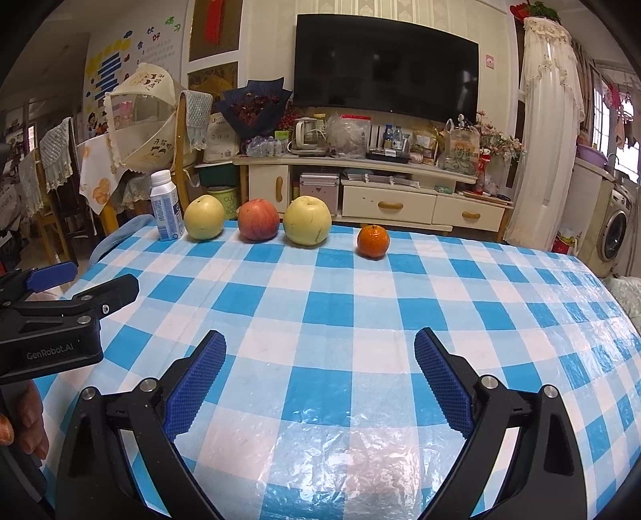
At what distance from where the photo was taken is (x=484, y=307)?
0.286 meters

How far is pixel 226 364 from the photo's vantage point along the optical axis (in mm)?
212

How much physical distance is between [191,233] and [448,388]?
1.478 ft

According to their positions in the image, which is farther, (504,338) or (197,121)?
(197,121)

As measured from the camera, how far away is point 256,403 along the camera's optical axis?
0.181 metres

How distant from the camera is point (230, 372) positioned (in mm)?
204

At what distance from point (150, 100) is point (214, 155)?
72.3 cm

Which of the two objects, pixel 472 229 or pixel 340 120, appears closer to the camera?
pixel 340 120

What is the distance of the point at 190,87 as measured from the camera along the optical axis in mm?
1270

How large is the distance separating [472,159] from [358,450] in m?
1.588

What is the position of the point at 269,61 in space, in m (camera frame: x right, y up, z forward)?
(-0.352, 1.354, 1.193)

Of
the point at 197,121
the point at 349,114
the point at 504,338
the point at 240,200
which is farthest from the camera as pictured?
the point at 240,200

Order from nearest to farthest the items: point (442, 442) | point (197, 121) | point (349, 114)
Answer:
point (442, 442), point (197, 121), point (349, 114)

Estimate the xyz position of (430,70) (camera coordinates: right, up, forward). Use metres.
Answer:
(0.697, 1.254, 1.105)

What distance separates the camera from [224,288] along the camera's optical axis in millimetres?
311

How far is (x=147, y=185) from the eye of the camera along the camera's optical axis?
3.847 ft

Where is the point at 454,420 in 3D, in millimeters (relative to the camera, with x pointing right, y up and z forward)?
(44, -52, 62)

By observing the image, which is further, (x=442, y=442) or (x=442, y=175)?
(x=442, y=175)

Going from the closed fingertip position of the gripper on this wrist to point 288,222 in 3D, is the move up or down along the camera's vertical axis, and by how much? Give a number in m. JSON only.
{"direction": "up", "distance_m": 0.105}

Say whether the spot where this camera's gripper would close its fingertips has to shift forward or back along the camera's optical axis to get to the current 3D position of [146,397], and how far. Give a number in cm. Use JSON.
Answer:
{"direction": "back", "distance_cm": 7.4}

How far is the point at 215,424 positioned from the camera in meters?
0.158

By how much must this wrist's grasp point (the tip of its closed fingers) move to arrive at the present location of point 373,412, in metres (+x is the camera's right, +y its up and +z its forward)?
(0.042, -0.087, 0.048)

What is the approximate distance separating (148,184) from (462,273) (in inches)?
63.14

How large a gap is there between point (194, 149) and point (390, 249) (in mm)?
1403

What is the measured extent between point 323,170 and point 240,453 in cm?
139.9

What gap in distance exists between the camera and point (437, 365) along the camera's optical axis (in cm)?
8.2

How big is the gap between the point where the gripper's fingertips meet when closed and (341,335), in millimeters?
131
